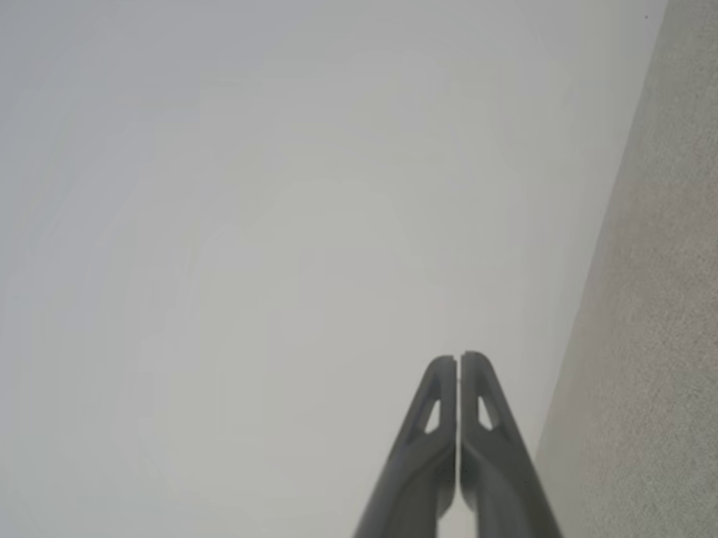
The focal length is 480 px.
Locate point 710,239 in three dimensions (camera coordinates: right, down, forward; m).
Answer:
(0.168, -0.015, 0.206)

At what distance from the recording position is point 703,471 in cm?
19.3

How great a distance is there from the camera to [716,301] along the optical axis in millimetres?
197

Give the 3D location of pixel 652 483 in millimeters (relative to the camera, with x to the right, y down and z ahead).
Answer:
(160, 119, 238)

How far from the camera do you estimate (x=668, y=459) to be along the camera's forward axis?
22.4 cm

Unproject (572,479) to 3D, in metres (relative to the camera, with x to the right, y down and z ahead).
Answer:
(0.175, 0.176, 0.370)

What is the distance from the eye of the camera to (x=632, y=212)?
1.016 feet

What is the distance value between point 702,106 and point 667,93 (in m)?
0.054

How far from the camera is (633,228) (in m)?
0.302

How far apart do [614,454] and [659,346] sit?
0.294 ft

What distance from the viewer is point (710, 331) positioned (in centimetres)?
19.8

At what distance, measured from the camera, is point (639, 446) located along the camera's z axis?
25.6 cm

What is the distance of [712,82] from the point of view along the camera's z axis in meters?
0.221

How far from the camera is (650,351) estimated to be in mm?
255
